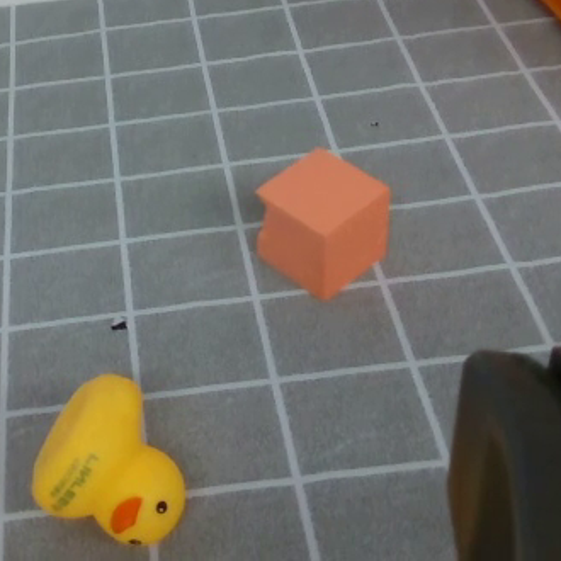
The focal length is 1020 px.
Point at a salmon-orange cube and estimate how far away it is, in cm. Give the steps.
Position in the image: (327, 223)
Endpoints: (285, 276), (357, 169)
Span in the image = sqrt((357 - 285)^2 + (276 - 169)^2) = 129 px
Actual span ≈ 5.1 cm
Distance from the camera = focal length * actual span / span in the image = 1020 * 5.1 / 129 = 40.3 cm
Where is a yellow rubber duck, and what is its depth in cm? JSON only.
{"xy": [106, 480], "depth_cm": 30.6}
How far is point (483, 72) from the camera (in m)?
0.504
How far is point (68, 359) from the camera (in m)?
0.388
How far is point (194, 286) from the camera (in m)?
0.412
